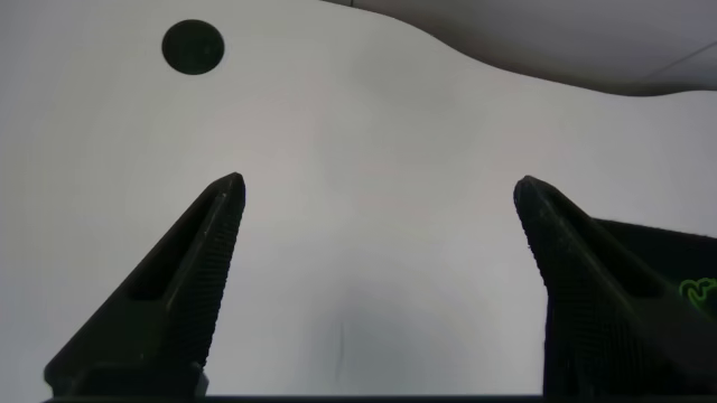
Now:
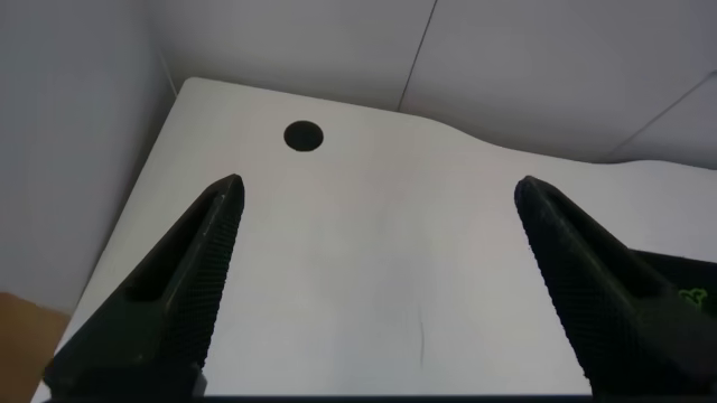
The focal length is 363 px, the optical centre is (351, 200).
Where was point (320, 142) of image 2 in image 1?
[220, 59]
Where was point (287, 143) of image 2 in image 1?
[166, 59]
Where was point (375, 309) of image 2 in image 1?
[282, 313]
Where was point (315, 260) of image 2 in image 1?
hidden
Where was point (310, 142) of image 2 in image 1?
[204, 58]
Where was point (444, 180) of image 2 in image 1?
[401, 123]
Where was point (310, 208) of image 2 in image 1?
[200, 168]
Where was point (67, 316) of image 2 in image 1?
out of view
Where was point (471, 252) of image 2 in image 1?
[422, 231]
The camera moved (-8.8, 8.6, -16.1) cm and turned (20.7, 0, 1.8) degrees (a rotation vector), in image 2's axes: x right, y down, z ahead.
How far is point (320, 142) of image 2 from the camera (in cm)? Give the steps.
Match in image 1: (220, 59)
Lens distortion: small
Without the rotation = (220, 59) rotated by (-20.7, 0, -1.8) degrees = (227, 200)
Shift in x = 227 - 320 = -93 px
Pixels from centre = 227 - 351 = -124 px
Depth = (focal length * move right - pixels from centre * move ahead) / shift = (363 * (-8.8) - (-124) * (-16.1)) / (-93) = (-3194.4 - 1996.4) / (-93) = -5190.8 / (-93) = 55.8 cm
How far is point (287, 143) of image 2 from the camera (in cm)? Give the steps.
Match in image 1: (166, 59)
Lens distortion: small
Without the rotation = (166, 59) rotated by (-20.7, 0, -1.8) degrees = (176, 202)
Shift in x = 176 - 287 = -111 px
Pixels from centre = 176 - 351 = -175 px
Depth = (focal length * move right - pixels from centre * move ahead) / shift = (363 * (-8.8) - (-175) * (-16.1)) / (-111) = (-3194.4 - 2817.5) / (-111) = -6011.9 / (-111) = 54.2 cm
